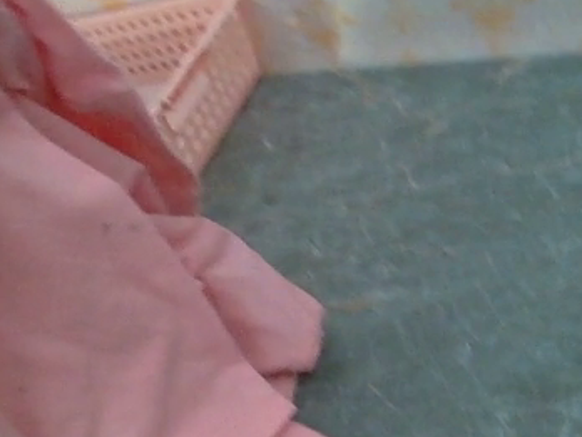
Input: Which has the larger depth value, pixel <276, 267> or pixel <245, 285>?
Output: Pixel <276, 267> is further.
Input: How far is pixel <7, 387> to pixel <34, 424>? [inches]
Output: 0.8in or so.
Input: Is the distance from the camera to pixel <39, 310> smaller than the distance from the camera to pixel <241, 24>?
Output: yes
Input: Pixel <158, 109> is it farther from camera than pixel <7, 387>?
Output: yes
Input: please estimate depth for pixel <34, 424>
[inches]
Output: About 10.1in from the camera.
